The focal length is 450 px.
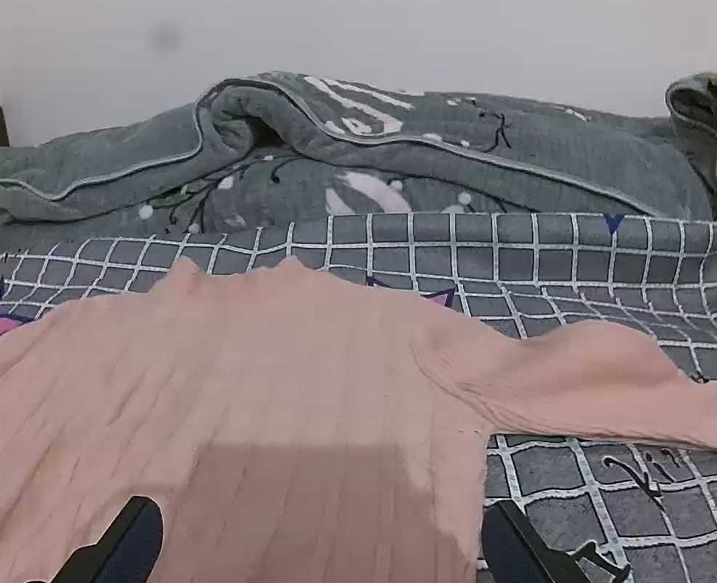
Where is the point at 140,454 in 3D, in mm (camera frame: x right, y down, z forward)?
(-117, 83, 207)

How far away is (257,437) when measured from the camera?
0.225 m

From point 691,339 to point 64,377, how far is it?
1.762 ft

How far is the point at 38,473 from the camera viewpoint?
18.5cm

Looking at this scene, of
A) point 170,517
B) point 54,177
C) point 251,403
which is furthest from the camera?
point 54,177

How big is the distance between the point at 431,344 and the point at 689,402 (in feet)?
0.665

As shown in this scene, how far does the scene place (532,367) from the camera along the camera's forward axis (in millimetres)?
279

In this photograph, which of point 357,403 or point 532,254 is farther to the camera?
point 532,254

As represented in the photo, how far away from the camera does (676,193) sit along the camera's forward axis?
0.442 meters

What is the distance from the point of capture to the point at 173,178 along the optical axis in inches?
20.20

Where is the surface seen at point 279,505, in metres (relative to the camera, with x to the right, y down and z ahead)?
(-0.035, 0.096, 0.183)

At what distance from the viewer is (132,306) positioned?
15.20 inches

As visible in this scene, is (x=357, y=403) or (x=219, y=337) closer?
(x=357, y=403)

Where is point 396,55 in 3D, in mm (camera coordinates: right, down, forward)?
(79, -459, 776)

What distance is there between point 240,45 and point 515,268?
730 millimetres

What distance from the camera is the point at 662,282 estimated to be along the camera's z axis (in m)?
0.415

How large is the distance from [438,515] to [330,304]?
0.216 meters

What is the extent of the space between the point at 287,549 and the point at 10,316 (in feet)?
1.383

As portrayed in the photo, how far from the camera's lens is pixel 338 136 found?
1.687ft

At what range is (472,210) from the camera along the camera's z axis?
483mm

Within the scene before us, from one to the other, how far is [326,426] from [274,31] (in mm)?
835

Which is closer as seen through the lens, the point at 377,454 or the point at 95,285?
the point at 377,454

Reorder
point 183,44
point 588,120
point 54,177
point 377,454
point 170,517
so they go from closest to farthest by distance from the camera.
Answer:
1. point 170,517
2. point 377,454
3. point 54,177
4. point 588,120
5. point 183,44
